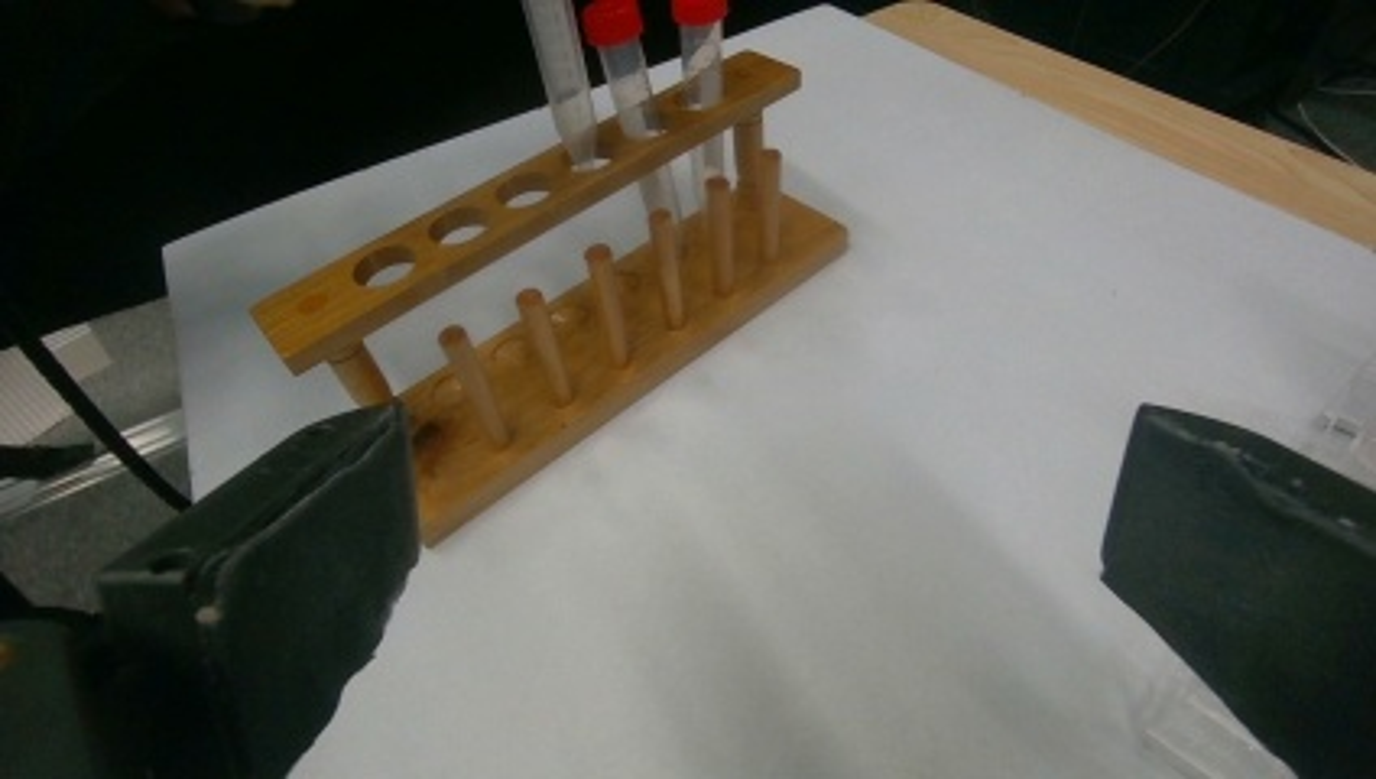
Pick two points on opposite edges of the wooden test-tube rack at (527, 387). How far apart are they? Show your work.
True size ~ 10.5 cm
Edge pixels: (506, 169), (657, 384)
Size in the image = sqrt((657 - 506)**2 + (384 - 169)**2) = 263 px
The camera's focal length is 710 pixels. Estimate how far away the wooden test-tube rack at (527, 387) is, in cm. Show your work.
Distance from the camera = focal length * true size / size in the image = 710 * 10.5 / 263 = 28.3 cm
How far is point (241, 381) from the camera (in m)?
0.337
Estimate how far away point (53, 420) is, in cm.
127.0
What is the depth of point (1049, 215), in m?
0.359
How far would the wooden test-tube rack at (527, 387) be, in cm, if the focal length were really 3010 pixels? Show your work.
Distance from the camera = focal length * true size / size in the image = 3010 * 10.5 / 263 = 120.2 cm
